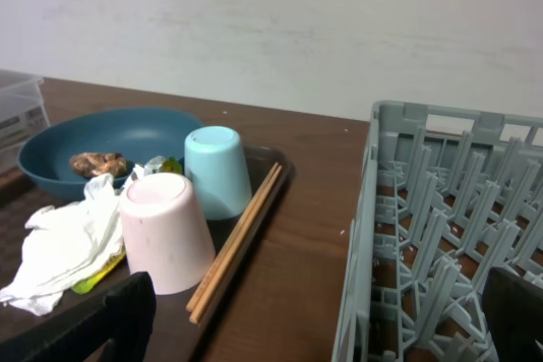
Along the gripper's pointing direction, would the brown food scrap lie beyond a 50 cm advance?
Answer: No
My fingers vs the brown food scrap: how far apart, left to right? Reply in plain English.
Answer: Approximately 27.2 cm left.
